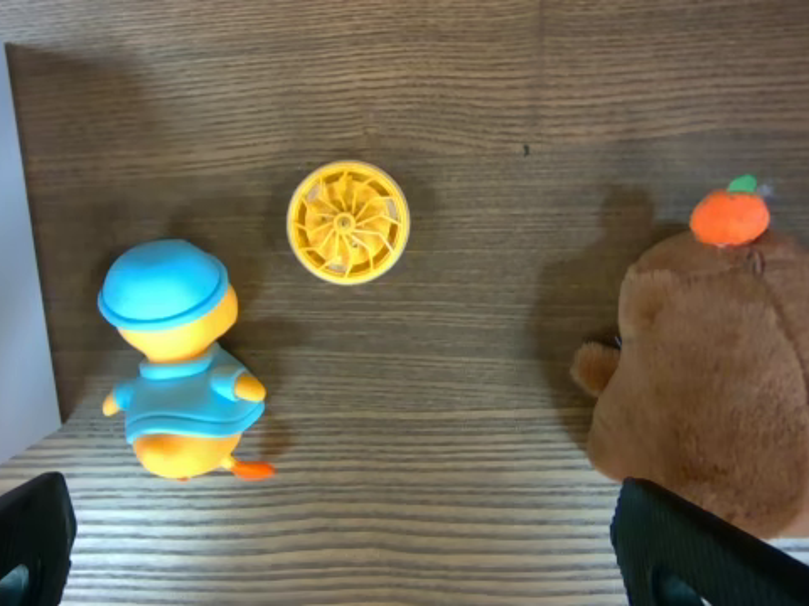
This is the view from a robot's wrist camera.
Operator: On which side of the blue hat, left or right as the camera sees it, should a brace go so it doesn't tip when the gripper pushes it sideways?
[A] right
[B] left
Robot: [B]
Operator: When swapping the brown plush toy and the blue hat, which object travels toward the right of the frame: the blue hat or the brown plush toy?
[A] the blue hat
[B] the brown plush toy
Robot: [A]
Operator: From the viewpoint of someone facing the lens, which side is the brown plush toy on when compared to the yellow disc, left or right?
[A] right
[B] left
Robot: [B]
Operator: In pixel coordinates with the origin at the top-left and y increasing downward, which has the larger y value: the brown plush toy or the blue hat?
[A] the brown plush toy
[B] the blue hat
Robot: [A]
